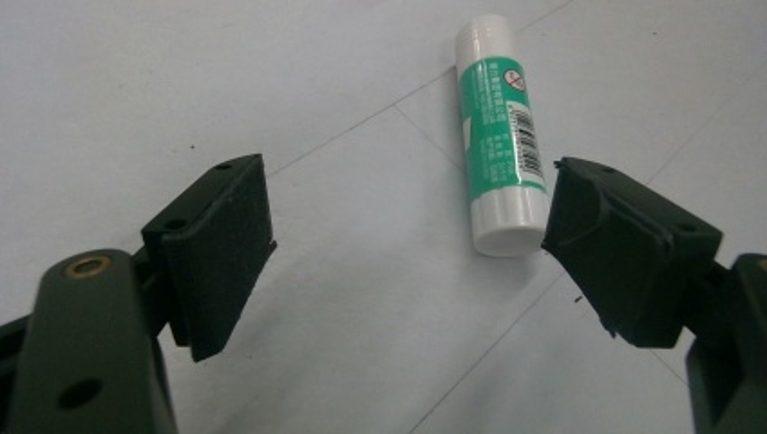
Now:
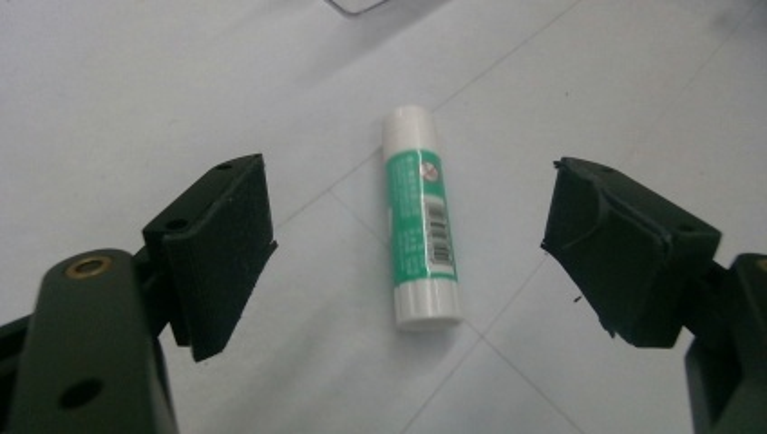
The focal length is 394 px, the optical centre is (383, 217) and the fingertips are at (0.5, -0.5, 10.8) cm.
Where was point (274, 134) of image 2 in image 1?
[333, 47]
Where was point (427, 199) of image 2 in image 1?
[514, 106]
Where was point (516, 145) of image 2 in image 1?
[599, 80]
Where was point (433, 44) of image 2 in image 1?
out of view
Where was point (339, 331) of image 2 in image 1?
[405, 249]
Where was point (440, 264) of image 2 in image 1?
[531, 173]
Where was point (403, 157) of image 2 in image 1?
[484, 64]
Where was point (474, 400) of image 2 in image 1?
[560, 336]
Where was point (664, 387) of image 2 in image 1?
out of view
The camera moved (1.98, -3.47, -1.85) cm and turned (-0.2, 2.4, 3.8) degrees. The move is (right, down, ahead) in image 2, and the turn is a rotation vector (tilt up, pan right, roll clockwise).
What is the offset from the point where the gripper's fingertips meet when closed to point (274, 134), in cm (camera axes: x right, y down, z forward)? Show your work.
Match in image 1: (333, 47)
Lens distortion: small
Corrected for the turn = (333, 47) rotated by (0.2, -2.4, -3.8) degrees = (305, 48)
Parallax in y = 48 - 134 = -86 px
Pixels from centre = 48 - 217 = -169 px
Depth = (focal length × move down - pixels from centre × move ahead) / parallax = (394 × (-3.47) - (-169) × (-1.85)) / (-86) = (-1367.18 - 312.65) / (-86) = -1679.83 / (-86) = 19.5 cm
Right of the camera = (x - centre x) × depth / focal length = (274 - 383) × 19.5 / 394 = -5.4 cm
Down from the camera = (y - centre y) × depth / focal length = (134 - 217) × 19.5 / 394 = -4.1 cm
Offset = (right, down, depth) - fingertips = (-5.4, -4.1, 19.5) - (0.5, -0.5, 10.8) = (-5.9, -3.6, 8.7) cm
Is that point where the fingertips would close? no
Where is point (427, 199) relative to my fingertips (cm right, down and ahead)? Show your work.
Match in image 1: (514, 106)
Lens distortion: small
Corrected for the turn = (514, 106) rotated by (0.2, -2.4, -3.8) degrees = (488, 98)
Parallax in y = 98 - 199 = -101 px
Pixels from centre = 98 - 217 = -119 px
Depth = (focal length × move down - pixels from centre × move ahead) / parallax = (394 × (-3.47) - (-119) × (-1.85)) / (-101) = (-1367.18 - 220.15) / (-101) = -1587.33 / (-101) = 15.7 cm
Right of the camera = (x - centre x) × depth / focal length = (427 - 383) × 15.7 / 394 = 1.8 cm
Down from the camera = (y - centre y) × depth / focal length = (199 - 217) × 15.7 / 394 = -0.7 cm
Offset = (right, down, depth) - fingertips = (1.8, -0.7, 15.7) - (0.5, -0.5, 10.8) = (1.3, -0.2, 4.9) cm
Is that point where the fingertips would close? no
